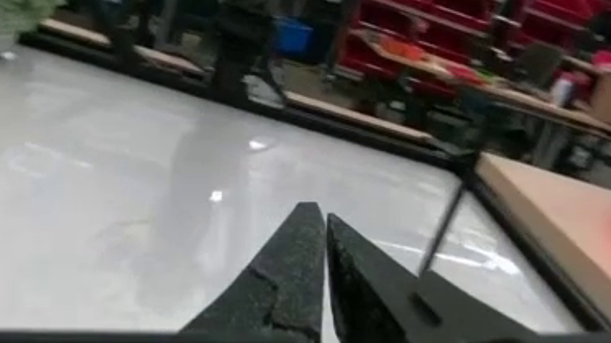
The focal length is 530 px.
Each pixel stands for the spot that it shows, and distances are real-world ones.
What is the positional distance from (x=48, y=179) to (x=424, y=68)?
2.807 m

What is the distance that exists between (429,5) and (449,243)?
3.405 metres

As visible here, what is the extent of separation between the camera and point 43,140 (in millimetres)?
473

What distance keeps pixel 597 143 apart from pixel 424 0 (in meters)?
1.511

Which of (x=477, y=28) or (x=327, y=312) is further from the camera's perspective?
(x=477, y=28)

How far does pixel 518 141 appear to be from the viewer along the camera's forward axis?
3662 mm

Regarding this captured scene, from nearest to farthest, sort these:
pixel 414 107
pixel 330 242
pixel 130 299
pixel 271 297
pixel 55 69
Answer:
pixel 271 297 → pixel 330 242 → pixel 130 299 → pixel 55 69 → pixel 414 107

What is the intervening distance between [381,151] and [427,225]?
8.35 inches

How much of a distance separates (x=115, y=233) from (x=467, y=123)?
3069 millimetres

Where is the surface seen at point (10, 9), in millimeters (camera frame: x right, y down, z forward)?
(-330, -182, 563)

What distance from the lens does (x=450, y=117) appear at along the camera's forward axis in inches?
126.68

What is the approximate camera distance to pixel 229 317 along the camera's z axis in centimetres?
6.4

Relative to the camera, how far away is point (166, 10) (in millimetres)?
2638

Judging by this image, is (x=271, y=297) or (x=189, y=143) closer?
(x=271, y=297)

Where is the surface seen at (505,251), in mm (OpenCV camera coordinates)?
(219, 88, 617)

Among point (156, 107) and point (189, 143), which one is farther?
point (156, 107)

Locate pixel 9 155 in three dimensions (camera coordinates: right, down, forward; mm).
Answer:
(-248, -13, 430)

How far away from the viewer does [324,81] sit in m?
3.569

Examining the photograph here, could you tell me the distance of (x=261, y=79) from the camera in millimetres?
779

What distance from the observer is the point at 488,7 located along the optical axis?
3.711 metres

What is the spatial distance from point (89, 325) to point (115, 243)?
0.086m

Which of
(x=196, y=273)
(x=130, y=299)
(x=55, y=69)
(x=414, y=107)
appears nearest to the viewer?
(x=130, y=299)

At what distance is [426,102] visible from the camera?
3210 mm
